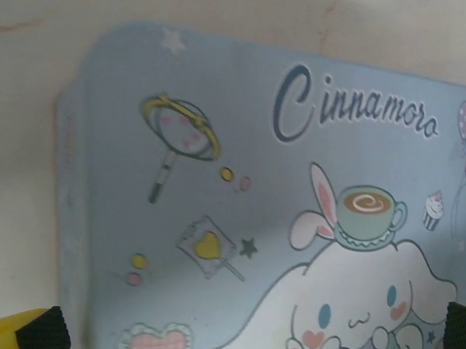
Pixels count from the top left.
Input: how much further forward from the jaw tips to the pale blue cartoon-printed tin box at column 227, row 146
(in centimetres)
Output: about 2.8 cm
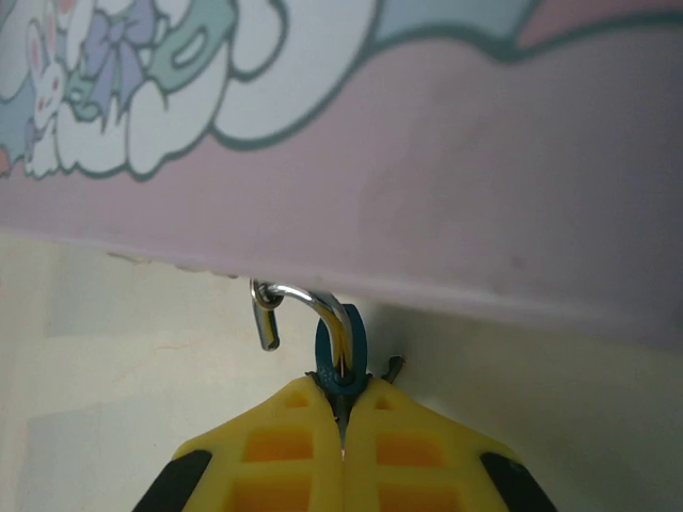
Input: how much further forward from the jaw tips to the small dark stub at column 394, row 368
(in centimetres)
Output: about 1.3 cm
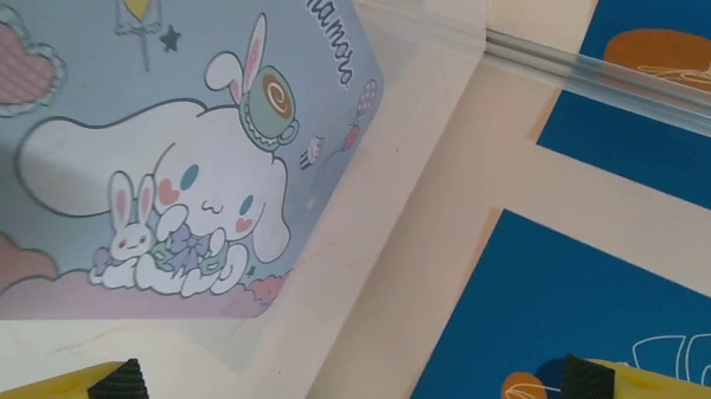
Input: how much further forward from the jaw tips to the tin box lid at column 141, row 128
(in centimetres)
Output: about 3.9 cm
